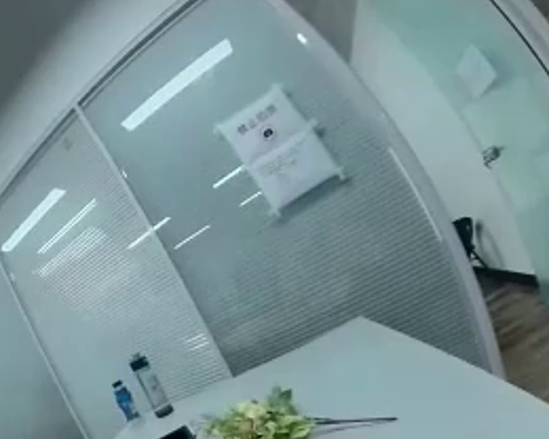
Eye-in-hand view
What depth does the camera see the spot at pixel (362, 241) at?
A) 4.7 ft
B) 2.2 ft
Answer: A)
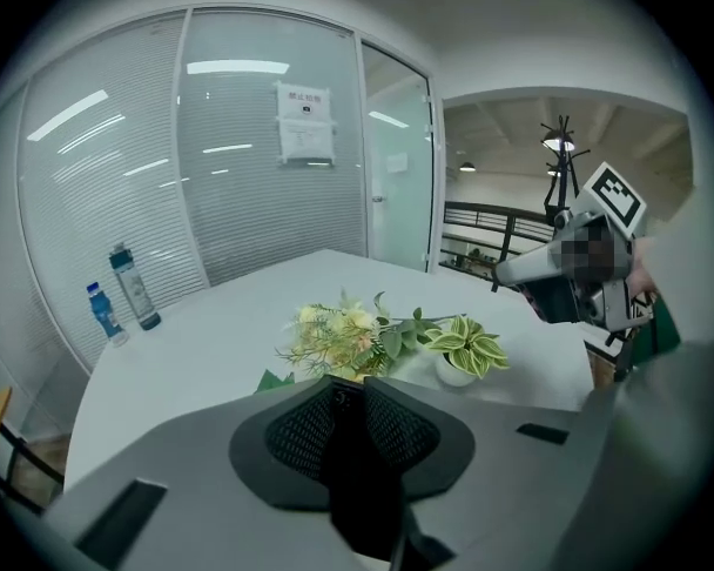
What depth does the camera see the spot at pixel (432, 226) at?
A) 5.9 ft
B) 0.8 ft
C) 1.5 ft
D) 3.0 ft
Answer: A)
